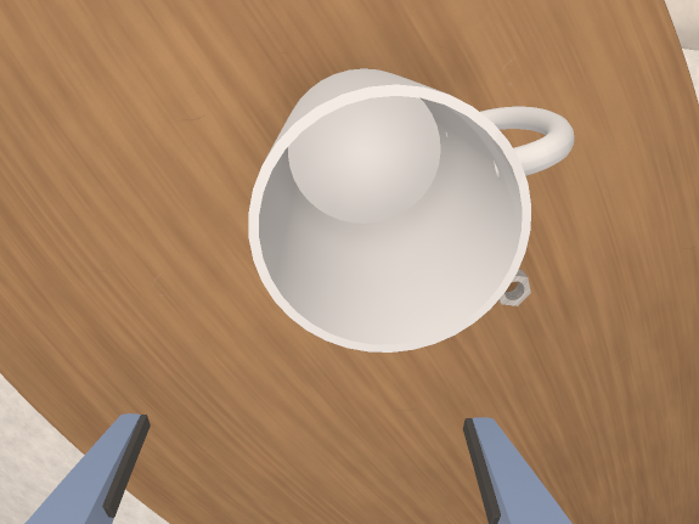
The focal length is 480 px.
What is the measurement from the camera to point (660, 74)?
22.4 cm

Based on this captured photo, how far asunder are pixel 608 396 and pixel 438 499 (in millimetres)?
161

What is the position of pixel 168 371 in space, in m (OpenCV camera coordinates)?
(-0.118, 0.071, 0.293)

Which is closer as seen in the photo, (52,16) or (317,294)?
(317,294)

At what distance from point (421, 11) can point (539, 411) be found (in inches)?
10.93

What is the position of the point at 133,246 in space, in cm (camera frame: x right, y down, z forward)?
(-12.3, -0.9, 25.5)

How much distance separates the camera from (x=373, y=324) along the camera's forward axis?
163 millimetres

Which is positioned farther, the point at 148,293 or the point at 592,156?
the point at 148,293

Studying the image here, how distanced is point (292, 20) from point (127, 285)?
17.6cm

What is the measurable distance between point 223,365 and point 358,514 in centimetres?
18.5

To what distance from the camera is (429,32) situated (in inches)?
8.48

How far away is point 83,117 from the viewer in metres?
0.222

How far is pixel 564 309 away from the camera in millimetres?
287

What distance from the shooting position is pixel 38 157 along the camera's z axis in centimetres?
22.9

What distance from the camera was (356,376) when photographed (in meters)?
0.300

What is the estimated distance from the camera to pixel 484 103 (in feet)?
0.759
